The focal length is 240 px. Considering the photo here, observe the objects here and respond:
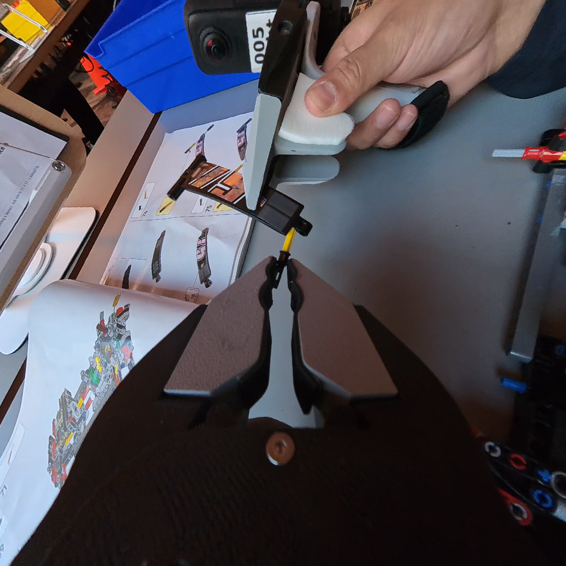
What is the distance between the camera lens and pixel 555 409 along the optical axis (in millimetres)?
101

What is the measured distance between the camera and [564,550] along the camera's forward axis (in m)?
0.084

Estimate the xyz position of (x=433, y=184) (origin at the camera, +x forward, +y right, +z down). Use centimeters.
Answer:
(17.8, 11.3, -7.4)

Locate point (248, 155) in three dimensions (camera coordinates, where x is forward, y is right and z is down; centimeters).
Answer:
(14.5, -2.1, -7.8)

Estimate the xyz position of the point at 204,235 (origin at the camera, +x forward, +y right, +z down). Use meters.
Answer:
(0.242, -0.080, -0.048)

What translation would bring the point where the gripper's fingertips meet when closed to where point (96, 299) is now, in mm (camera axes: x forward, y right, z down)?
(56, -164, 29)

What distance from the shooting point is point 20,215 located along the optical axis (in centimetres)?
25.9

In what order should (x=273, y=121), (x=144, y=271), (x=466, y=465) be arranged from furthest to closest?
1. (x=144, y=271)
2. (x=273, y=121)
3. (x=466, y=465)

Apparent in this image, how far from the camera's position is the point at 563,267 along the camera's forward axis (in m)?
0.132

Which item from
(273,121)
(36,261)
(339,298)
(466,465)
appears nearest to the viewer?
(466,465)

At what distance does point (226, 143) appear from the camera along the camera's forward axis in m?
0.292

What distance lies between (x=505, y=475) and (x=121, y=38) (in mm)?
538

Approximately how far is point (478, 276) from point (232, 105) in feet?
1.173

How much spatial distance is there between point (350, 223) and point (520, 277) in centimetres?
10.9

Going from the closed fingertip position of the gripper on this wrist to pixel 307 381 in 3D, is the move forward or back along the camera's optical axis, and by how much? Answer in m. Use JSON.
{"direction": "back", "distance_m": 0.082}

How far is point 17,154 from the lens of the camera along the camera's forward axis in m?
0.270

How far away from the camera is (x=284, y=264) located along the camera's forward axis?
0.144 metres

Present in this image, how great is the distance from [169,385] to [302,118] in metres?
0.157

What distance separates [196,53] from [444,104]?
195 millimetres

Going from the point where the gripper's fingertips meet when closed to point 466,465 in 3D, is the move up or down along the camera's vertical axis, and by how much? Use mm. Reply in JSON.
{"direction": "down", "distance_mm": 54}

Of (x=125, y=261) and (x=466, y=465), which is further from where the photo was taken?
(x=125, y=261)

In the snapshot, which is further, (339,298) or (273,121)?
(273,121)

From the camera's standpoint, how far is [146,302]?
0.631 ft

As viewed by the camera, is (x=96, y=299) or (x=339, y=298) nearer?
(x=339, y=298)

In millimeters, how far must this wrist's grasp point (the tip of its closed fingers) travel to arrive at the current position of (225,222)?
115

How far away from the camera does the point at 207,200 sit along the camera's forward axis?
266 millimetres

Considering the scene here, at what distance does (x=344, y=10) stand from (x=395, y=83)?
0.278ft
